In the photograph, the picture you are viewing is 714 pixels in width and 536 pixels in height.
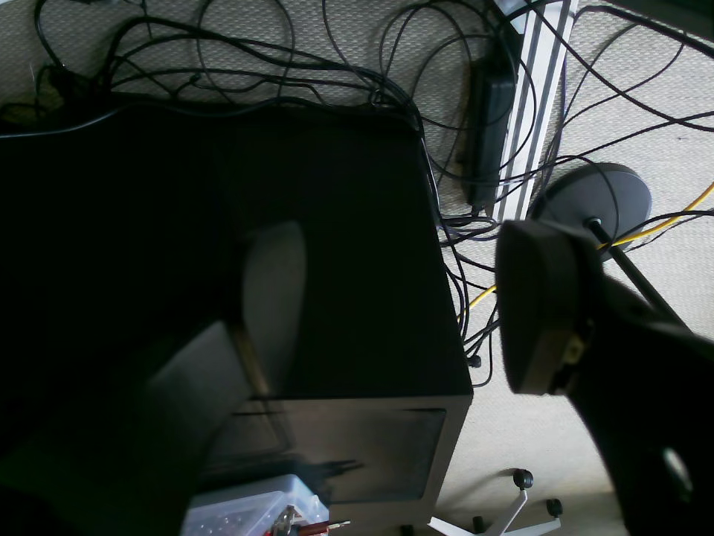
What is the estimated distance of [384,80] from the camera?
57.4cm

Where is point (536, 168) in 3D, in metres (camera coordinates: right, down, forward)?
(0.289, -0.161, 0.621)

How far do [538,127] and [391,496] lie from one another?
0.523m

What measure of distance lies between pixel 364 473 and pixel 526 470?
119.0cm

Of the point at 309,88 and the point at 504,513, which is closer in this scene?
the point at 309,88

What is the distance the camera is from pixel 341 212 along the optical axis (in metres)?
0.382

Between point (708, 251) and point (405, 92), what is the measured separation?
2.381 feet

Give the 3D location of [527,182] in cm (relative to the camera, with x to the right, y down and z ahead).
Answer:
(28.1, -14.2, 63.5)

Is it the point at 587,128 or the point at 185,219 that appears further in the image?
the point at 587,128

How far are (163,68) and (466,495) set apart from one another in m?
1.472

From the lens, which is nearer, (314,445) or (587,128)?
(314,445)

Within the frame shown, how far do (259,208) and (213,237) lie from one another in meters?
0.053

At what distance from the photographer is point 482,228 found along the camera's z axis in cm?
69.1

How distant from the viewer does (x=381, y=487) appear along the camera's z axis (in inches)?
12.69

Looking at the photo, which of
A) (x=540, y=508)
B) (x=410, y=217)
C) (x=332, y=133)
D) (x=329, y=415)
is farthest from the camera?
(x=540, y=508)

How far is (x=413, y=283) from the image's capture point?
30.8cm

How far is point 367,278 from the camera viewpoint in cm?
31.3

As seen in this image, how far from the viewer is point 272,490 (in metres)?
0.293

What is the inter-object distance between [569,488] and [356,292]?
145.3cm

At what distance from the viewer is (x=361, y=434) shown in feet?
0.878

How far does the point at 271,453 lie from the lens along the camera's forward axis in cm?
28.6

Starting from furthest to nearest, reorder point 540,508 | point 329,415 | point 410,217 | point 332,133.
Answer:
1. point 540,508
2. point 332,133
3. point 410,217
4. point 329,415

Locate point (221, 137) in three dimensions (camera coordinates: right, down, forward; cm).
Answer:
(-16.0, -15.6, 51.0)
